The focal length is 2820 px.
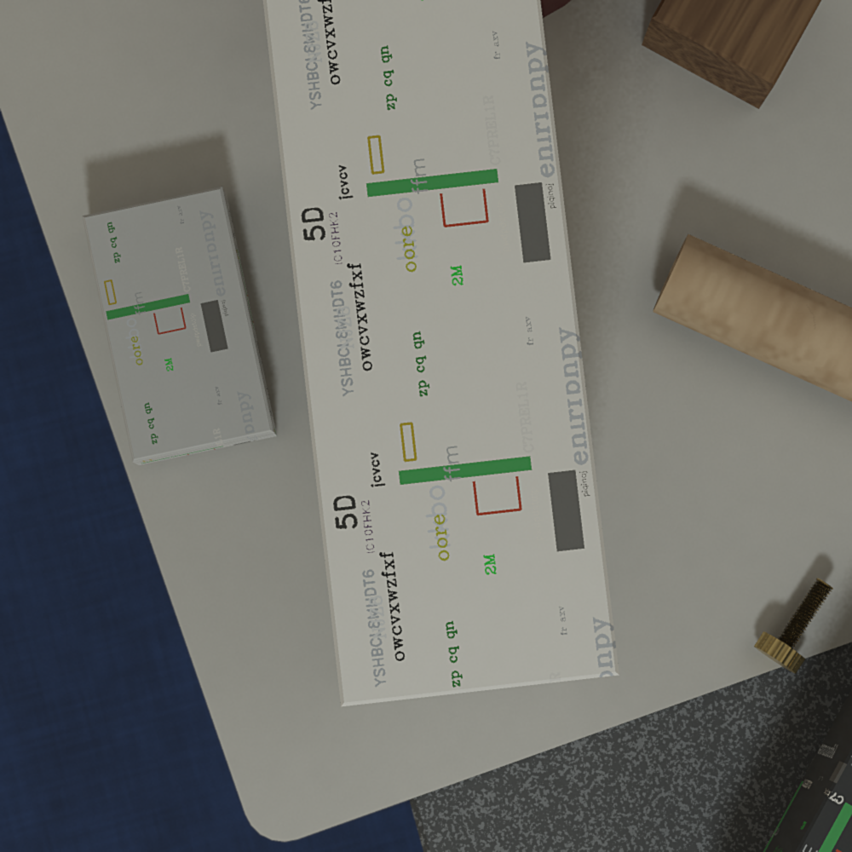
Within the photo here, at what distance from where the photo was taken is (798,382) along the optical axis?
82.8cm

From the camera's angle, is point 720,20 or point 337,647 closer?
point 337,647

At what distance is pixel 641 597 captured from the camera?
32.45 inches

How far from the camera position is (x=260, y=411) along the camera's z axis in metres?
0.807

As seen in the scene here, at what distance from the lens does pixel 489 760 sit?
2.694 ft

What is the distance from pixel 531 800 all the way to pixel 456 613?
231 millimetres

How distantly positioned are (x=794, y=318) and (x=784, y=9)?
0.286 ft

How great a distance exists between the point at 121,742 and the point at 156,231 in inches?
34.64

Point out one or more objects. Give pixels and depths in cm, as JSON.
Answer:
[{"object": "bolt", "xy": [794, 628], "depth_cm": 81.4}]

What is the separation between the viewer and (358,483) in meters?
0.606

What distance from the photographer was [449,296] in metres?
0.608

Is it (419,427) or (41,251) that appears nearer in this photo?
(419,427)

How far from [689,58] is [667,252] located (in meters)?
0.057

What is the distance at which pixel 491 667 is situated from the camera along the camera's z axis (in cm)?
60.3

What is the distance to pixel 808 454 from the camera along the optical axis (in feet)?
2.713

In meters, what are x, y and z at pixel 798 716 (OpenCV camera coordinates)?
(0.109, 0.085, 0.824)

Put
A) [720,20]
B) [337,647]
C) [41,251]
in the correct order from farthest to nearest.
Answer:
[41,251], [720,20], [337,647]

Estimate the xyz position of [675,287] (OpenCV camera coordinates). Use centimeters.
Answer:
(7.1, -4.0, 80.6)
